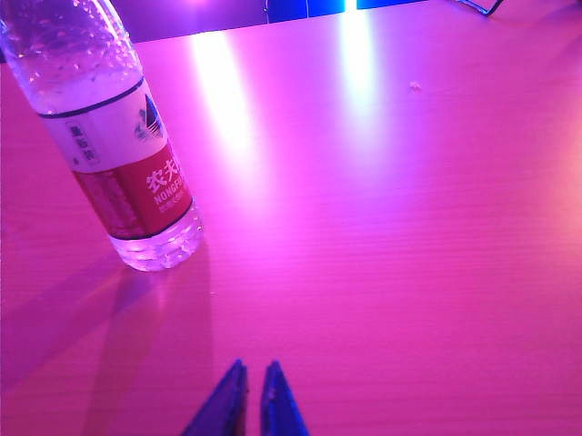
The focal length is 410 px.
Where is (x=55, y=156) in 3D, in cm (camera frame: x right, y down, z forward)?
(-28.2, -7.1, 48.9)

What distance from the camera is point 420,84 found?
0.49 meters

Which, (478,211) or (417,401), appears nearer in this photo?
(417,401)

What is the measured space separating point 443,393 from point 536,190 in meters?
0.18

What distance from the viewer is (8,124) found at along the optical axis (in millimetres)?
608

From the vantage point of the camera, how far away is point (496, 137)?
0.37 m

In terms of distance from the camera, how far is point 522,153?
1.136ft

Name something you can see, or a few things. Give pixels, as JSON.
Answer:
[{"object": "capped mineral water bottle", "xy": [113, 144]}]

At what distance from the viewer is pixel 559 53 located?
49.7 centimetres

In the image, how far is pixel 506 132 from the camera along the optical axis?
0.38 metres

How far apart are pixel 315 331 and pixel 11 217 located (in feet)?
1.08

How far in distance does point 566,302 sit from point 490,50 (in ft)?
1.37

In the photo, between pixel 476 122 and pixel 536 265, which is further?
pixel 476 122

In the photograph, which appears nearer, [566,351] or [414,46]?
[566,351]

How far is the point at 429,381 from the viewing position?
0.675 ft

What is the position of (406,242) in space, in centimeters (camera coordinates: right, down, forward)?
(7.6, 1.8, 28.5)

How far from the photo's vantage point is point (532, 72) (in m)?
0.47

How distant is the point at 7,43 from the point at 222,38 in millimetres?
656
